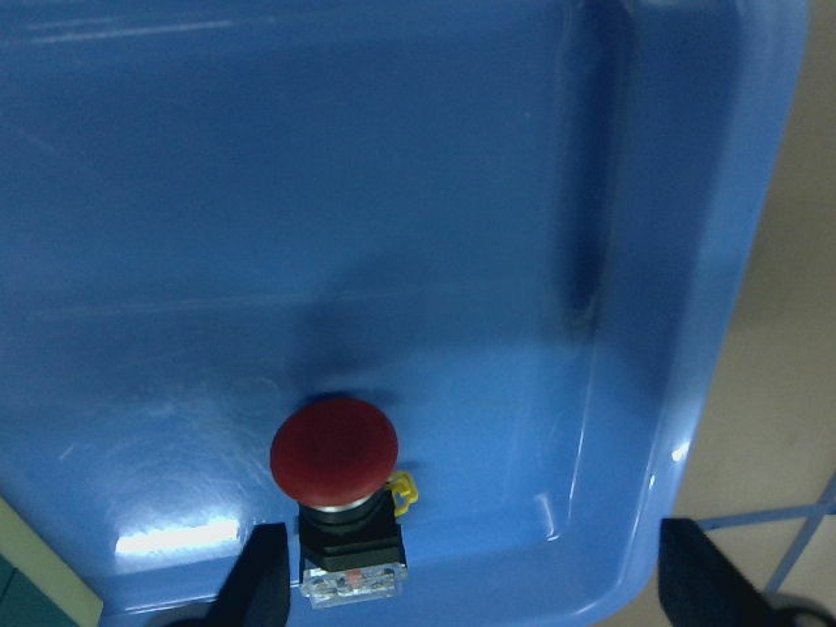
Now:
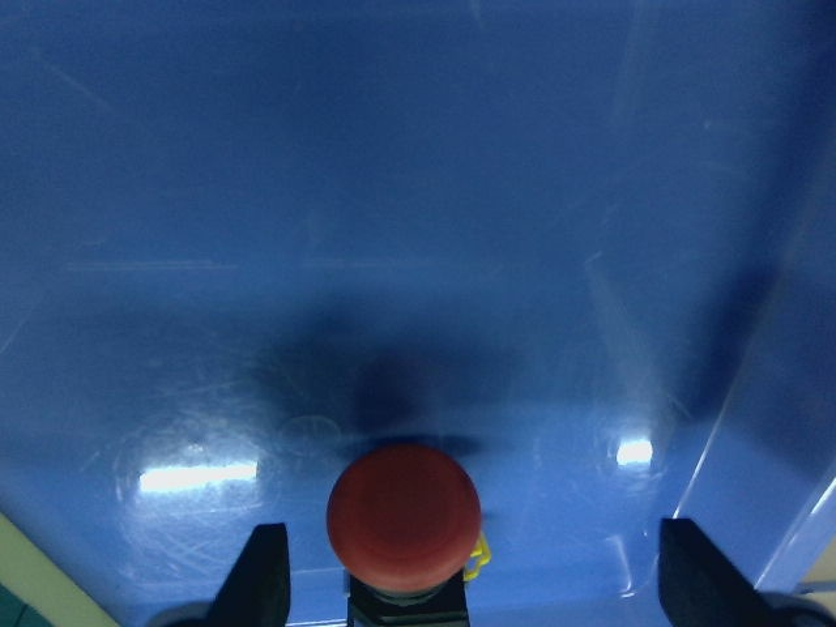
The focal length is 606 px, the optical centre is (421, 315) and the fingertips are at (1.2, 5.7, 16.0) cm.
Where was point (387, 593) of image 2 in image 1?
[324, 518]
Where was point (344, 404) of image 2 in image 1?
[280, 364]
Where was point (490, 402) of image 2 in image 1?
[401, 353]
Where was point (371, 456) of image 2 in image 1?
[307, 409]
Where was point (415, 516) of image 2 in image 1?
[342, 449]
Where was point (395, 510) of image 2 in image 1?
[326, 445]
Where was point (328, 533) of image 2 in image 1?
[272, 470]
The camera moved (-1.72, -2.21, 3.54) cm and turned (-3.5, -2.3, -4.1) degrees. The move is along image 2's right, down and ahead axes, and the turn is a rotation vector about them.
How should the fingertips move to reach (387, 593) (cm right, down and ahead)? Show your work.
Match in image 1: (324, 518)
Lens distortion: small
With the camera's turn undone = (324, 518) rotated by (3.5, 2.3, 4.1) degrees = (338, 470)
Shift in y = 470 - 593 = -123 px
Pixels from centre = 470 - 315 = 155 px
Depth = (focal length × move down - pixels from centre × move ahead) / shift = (606 × (-2.21) - 155 × 3.54) / (-123) = (-1339.26 - 548.7) / (-123) = -1887.96 / (-123) = 15.3 cm
Right of the camera = (x - centre x) × depth / focal length = (387 - 421) × 15.3 / 606 = -0.9 cm
Down from the camera = (y - centre y) × depth / focal length = (593 - 315) × 15.3 / 606 = 7.0 cm
Offset = (right, down, depth) - fingertips = (-0.9, 7.0, 15.3) - (1.2, 5.7, 16.0) = (-2.1, 1.3, -0.7) cm
If I closed now, would that point be between the fingertips? maybe
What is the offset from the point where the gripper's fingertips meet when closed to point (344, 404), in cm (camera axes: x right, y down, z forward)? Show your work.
Match in image 1: (280, 364)
Lens distortion: small
With the camera's turn undone = (280, 364) rotated by (3.5, 2.3, 4.1) degrees = (304, 317)
Shift in y = 317 - 404 = -87 px
Pixels from centre = 317 - 315 = 2 px
Depth = (focal length × move down - pixels from centre × move ahead) / shift = (606 × (-2.21) - 2 × 3.54) / (-87) = (-1339.26 - 7.08) / (-87) = -1346.34 / (-87) = 15.5 cm
Right of the camera = (x - centre x) × depth / focal length = (344 - 421) × 15.5 / 606 = -2.0 cm
Down from the camera = (y - centre y) × depth / focal length = (404 - 315) × 15.5 / 606 = 2.3 cm
Offset = (right, down, depth) - fingertips = (-2.0, 2.3, 15.5) - (1.2, 5.7, 16.0) = (-3.2, -3.4, -0.5) cm
If I closed now, would that point be between the fingertips? no
